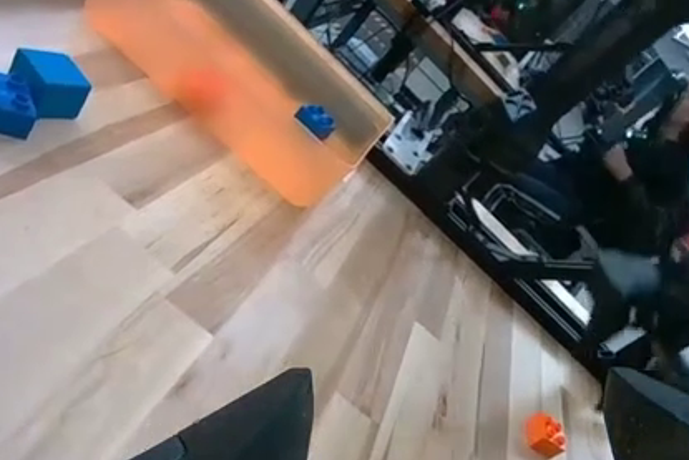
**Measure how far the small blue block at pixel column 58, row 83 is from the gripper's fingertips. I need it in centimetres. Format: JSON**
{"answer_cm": 34.7}

